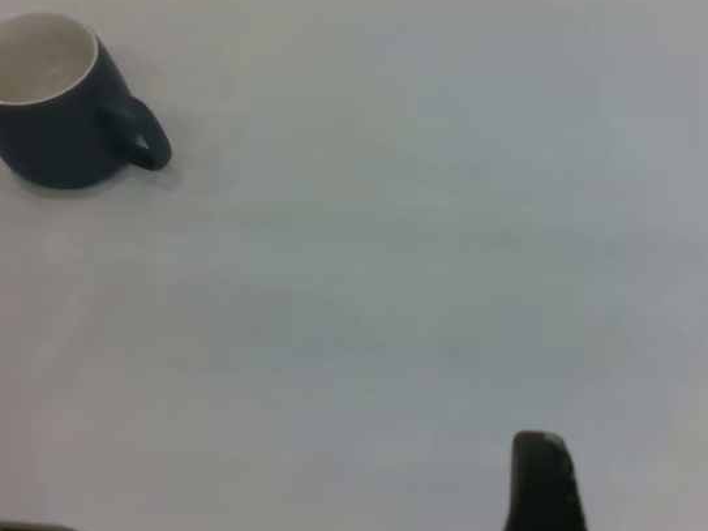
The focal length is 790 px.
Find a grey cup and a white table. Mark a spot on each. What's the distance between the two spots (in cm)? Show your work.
Grey cup: at (56, 105), depth ≈ 48.7 cm
White table: at (432, 277), depth ≈ 53.0 cm
Offset across the image ≈ 25.3 cm
Depth offset = 53.0 − 48.7 = 4.3 cm
Straight-line distance = √(offset across the image² + depth offset²) = √(25.3² + 4.3²) = 25.7 cm
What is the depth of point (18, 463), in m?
0.467
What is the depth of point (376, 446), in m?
0.475
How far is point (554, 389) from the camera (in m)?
0.493
